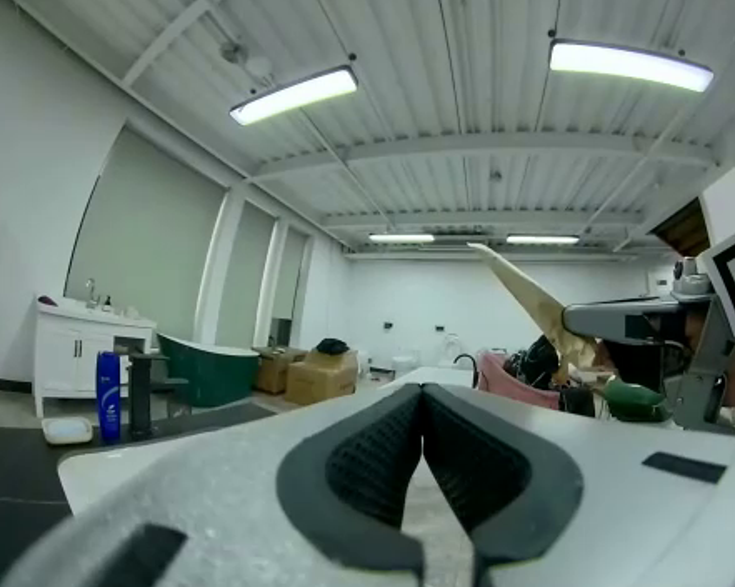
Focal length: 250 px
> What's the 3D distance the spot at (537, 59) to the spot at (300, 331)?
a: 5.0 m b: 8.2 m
a
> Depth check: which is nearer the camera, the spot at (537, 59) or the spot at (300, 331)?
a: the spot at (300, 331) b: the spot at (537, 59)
b
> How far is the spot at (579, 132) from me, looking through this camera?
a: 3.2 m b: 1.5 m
b
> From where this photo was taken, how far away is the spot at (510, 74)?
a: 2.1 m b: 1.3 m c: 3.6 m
b
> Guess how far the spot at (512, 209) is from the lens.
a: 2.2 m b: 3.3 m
b
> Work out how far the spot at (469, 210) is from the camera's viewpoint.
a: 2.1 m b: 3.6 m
b
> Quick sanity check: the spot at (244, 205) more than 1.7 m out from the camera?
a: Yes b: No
a
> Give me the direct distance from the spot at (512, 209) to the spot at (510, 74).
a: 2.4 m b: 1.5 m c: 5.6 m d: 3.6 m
a
